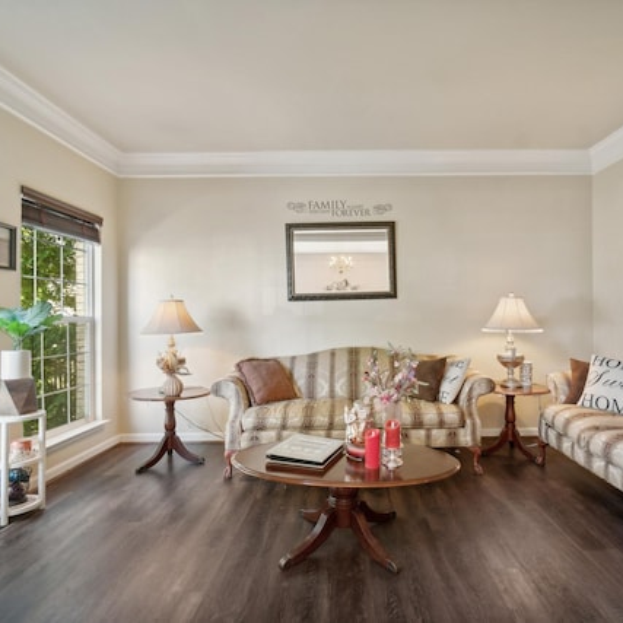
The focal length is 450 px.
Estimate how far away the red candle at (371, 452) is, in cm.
219.7
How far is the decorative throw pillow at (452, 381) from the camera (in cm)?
370.9
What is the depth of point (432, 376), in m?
3.791
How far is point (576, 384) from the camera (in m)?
3.506
